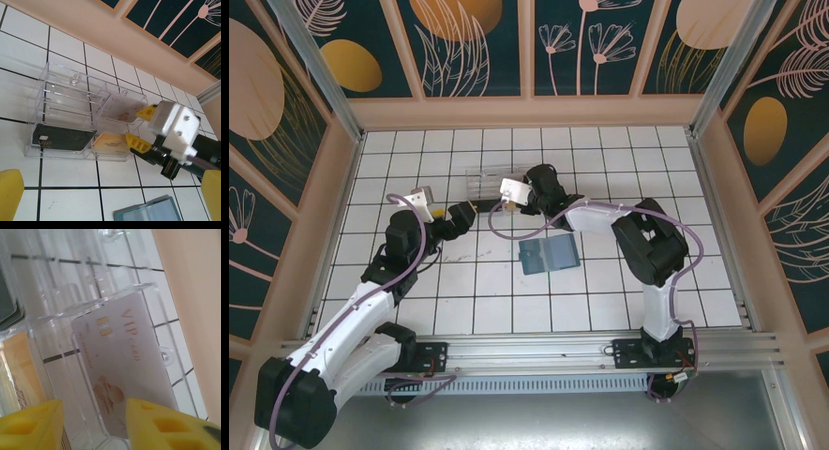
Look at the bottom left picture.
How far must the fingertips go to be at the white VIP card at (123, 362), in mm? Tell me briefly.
The distance separating the white VIP card at (123, 362) from the fingertips is 34mm.
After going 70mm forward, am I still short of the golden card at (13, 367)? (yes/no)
no
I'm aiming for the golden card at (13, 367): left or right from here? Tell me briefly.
Compared with the jaws, the golden card at (13, 367) is off to the left.
